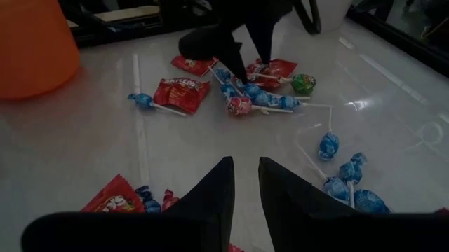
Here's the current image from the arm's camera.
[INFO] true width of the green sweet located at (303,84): 3.0 cm.
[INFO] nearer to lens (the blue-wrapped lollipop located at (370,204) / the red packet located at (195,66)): The blue-wrapped lollipop.
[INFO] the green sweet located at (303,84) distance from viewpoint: 32.0 cm.
